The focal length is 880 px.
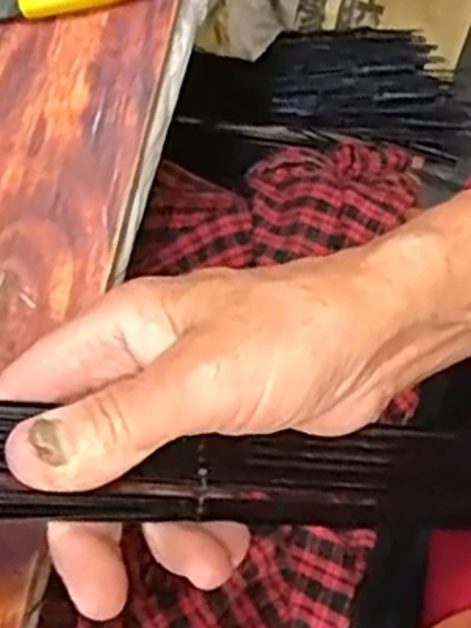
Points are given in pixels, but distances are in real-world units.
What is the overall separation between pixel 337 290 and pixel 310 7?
0.985 metres

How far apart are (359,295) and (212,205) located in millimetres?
358

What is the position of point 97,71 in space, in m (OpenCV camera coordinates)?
(-0.060, -0.106, 0.385)

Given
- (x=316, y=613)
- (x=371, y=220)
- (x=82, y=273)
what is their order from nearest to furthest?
(x=82, y=273), (x=316, y=613), (x=371, y=220)

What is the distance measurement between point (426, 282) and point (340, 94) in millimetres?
913

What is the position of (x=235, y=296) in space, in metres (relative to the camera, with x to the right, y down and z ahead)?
(0.000, -0.005, 0.259)

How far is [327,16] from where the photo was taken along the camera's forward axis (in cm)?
116.8

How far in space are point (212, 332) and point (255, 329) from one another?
13 mm

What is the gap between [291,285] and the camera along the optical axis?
25.8 centimetres

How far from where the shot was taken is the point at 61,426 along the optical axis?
260 millimetres

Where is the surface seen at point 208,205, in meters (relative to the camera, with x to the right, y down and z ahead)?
(-0.018, -0.075, 0.608)

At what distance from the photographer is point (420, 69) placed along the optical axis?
45.04 inches

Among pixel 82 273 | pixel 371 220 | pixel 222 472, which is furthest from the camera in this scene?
pixel 371 220

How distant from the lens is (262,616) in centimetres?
51.0

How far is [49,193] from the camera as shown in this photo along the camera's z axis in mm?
379

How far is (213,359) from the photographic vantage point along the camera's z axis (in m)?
0.249

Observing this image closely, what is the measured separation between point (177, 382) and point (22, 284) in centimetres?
14.6

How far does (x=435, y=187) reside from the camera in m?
1.141

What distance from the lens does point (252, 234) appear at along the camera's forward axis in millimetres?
573

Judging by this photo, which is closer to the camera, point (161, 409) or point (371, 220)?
point (161, 409)

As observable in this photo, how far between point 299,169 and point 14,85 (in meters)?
0.263

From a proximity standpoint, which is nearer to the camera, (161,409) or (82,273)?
(161,409)
